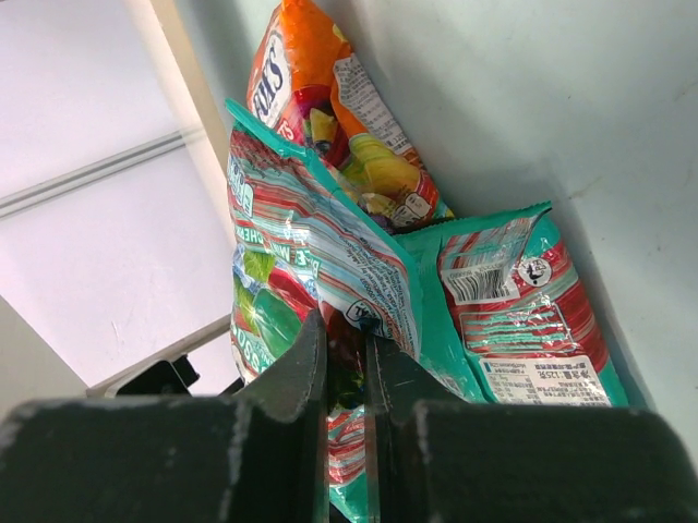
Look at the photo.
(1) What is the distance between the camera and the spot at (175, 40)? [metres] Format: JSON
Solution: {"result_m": 0.310}
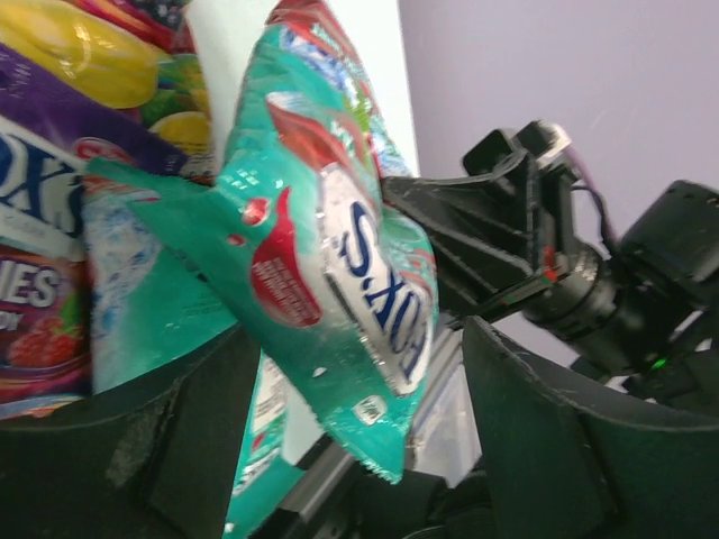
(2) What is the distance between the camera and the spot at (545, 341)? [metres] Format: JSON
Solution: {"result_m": 0.576}
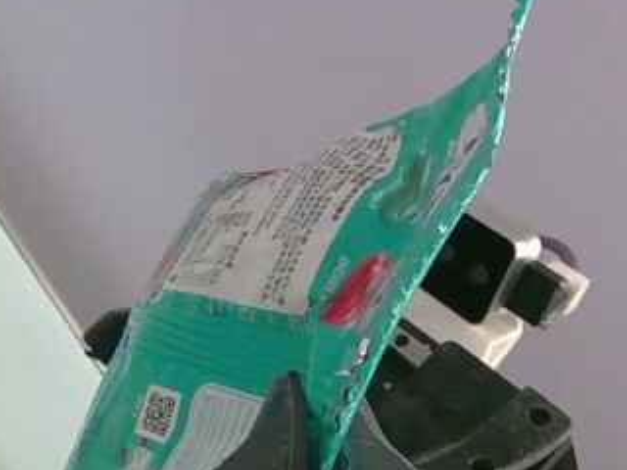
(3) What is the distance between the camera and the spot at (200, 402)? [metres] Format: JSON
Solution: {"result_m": 0.158}
